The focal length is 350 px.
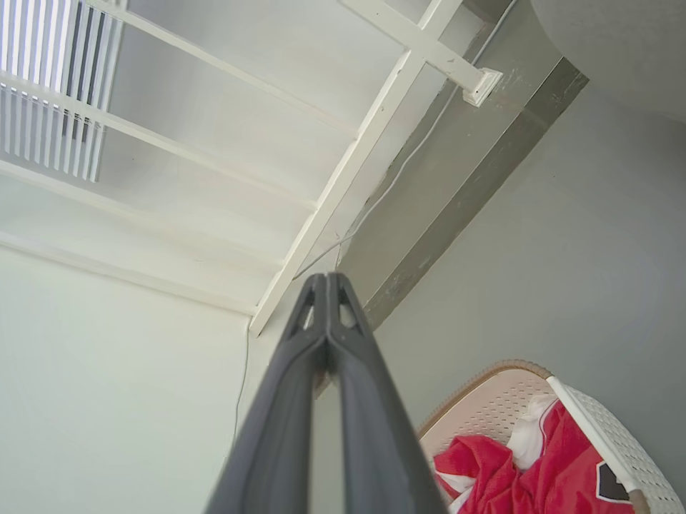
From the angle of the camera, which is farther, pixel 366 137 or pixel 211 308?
pixel 211 308

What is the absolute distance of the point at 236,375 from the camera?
3.281 ft

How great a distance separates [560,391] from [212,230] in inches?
36.65

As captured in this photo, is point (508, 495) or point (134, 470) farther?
point (134, 470)

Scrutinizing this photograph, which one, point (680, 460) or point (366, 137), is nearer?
point (680, 460)

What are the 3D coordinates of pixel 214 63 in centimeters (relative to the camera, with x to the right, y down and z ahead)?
(-23.5, -35.5, 62.0)

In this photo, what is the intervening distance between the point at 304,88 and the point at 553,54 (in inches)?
20.66

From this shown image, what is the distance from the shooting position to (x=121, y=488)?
2.748 ft

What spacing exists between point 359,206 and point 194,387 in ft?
2.28

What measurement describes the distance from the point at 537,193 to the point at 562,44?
0.27 m

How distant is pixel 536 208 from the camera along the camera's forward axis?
0.61 m

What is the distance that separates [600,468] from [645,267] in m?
0.25

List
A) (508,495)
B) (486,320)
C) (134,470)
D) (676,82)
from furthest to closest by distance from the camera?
(134,470), (486,320), (508,495), (676,82)

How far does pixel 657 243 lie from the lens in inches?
17.38

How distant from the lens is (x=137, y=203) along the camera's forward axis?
945 mm

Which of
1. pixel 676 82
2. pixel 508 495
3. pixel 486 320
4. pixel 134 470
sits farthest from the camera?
pixel 134 470

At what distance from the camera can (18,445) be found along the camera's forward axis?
2.405 ft

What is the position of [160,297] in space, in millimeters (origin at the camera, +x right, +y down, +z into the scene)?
(-492, 109, 915)

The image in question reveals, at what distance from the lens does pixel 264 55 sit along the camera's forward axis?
31.76 inches

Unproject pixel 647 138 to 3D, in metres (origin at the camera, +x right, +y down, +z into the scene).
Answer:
(0.407, -0.159, 0.491)

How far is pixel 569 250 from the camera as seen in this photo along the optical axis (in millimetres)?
536

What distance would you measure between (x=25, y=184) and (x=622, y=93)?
114.2 centimetres

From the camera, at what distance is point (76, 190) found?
0.76m
